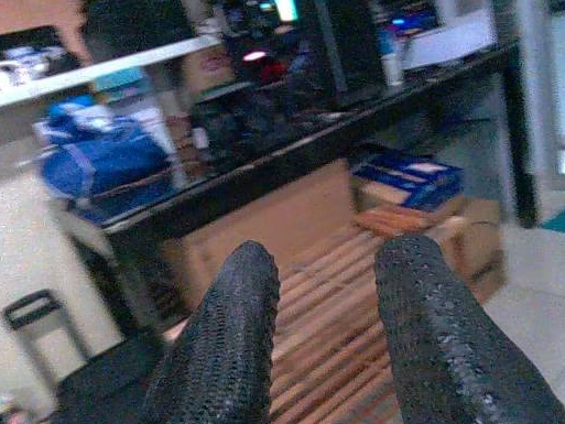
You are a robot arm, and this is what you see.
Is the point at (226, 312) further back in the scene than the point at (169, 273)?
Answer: No.
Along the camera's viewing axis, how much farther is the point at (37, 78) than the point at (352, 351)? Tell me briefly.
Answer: 0.254m farther.
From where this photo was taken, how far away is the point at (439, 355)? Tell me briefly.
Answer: Roughly 0.064m.
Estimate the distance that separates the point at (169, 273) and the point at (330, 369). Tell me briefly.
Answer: 0.373m
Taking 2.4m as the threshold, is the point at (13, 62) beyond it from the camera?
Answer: No.
